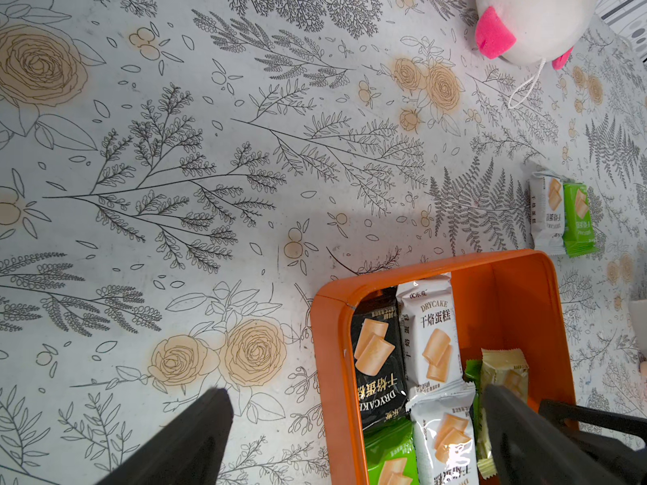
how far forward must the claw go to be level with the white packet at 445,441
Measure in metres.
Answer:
Approximately 0.048 m.
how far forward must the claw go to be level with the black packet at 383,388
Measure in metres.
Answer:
Approximately 0.052 m.
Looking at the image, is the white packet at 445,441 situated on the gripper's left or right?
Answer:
Right.
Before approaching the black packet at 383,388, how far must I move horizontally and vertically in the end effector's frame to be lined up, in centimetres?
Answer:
Right by 2.0 cm, then down by 6.4 cm.
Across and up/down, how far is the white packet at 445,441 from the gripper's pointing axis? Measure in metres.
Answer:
Right by 0.064 m, then down by 0.110 m.
